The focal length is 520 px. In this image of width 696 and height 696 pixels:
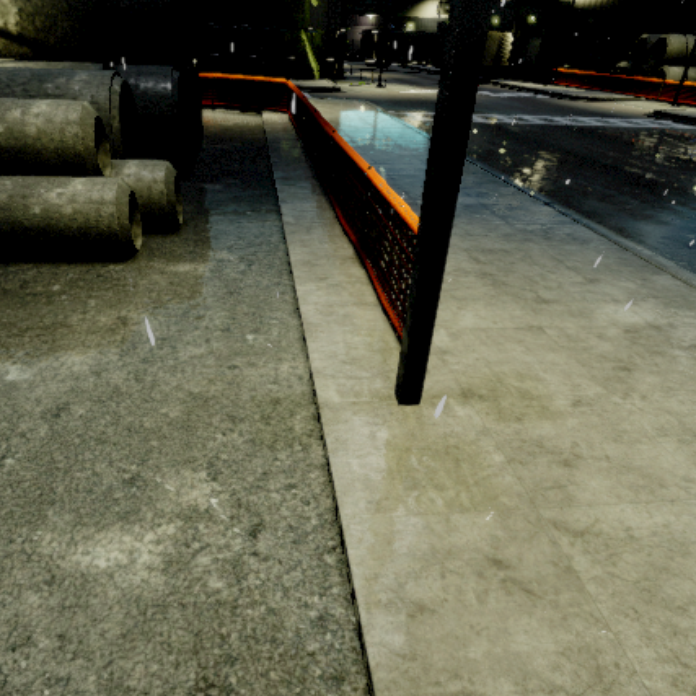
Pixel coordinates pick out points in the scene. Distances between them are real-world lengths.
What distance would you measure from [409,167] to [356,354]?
928 centimetres

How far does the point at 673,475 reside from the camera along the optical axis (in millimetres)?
3676

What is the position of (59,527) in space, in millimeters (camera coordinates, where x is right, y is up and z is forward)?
(-1786, -1113, 3014)

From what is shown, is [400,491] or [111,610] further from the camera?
[400,491]

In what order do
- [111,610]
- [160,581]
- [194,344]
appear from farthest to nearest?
[194,344], [160,581], [111,610]

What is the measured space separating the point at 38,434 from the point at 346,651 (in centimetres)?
281

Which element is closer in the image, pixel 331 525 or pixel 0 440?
pixel 331 525

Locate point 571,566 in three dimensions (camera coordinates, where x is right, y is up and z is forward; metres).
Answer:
(1.25, -1.25, 2.90)

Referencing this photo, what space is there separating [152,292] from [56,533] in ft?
12.1

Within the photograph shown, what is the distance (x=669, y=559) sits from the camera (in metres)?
3.00

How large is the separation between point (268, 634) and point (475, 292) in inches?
189

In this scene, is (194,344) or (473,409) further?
(194,344)

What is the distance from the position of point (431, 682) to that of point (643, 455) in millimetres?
2486

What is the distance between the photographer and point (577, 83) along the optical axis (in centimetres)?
4565

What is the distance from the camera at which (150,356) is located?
489 cm

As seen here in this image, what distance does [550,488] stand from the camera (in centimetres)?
346

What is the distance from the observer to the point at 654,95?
37.3m

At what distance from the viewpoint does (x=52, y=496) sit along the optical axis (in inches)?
127

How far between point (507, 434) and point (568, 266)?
4.24 metres

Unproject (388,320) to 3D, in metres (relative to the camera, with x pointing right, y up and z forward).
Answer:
(0.40, 0.25, 5.49)

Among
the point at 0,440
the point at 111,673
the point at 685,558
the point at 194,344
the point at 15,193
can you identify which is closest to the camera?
the point at 111,673

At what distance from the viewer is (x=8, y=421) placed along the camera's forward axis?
3.88m

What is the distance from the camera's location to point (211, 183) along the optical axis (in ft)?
36.6
